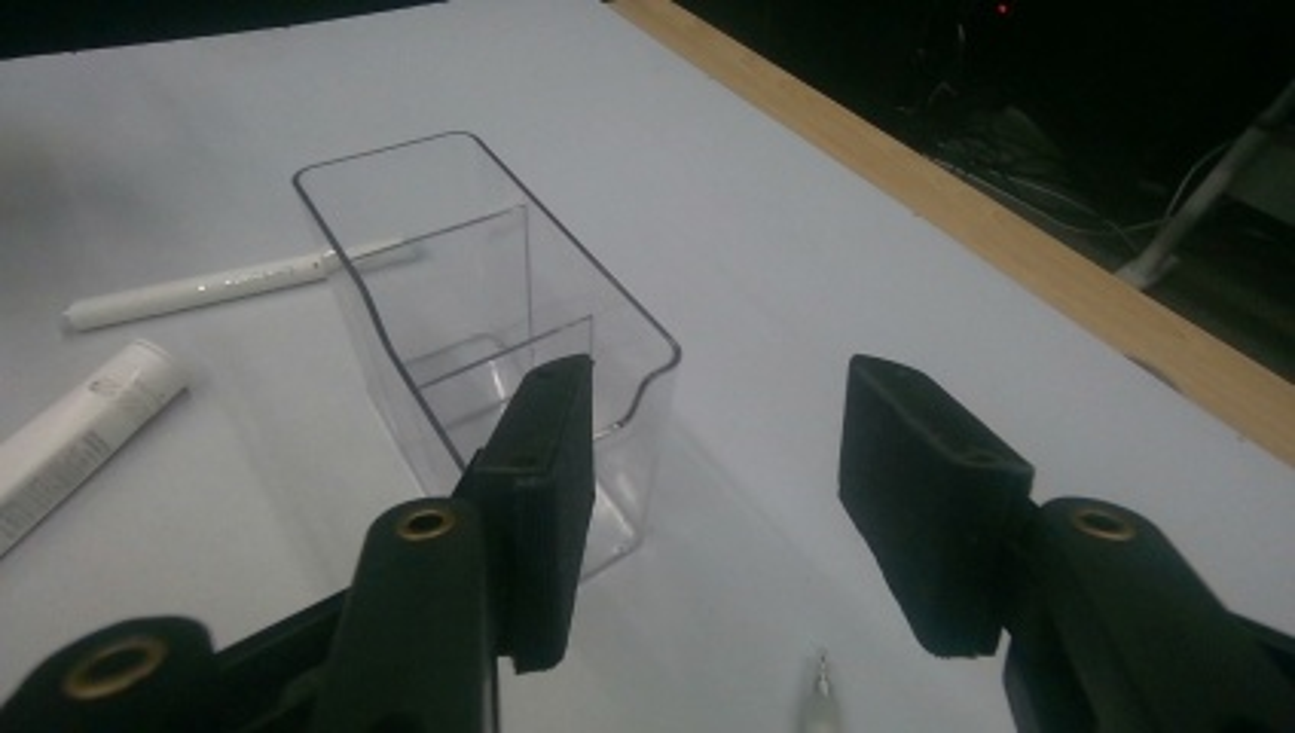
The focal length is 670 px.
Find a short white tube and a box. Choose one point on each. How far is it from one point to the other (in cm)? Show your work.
Short white tube: at (56, 450), depth ~ 22.4 cm
Box: at (487, 297), depth ~ 24.5 cm
Gap in the image plane ~ 15.2 cm
Depth gap = 24.5 - 22.4 = 2.1 cm
Total distance = sqrt(gap in the image plane**2 + depth gap**2) = sqrt(15.2**2 + 2.1**2) = 15.3 cm
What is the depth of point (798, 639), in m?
0.227
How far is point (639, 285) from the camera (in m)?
0.340
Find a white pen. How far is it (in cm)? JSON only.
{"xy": [187, 294], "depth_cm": 29.2}
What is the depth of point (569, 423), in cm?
8.3
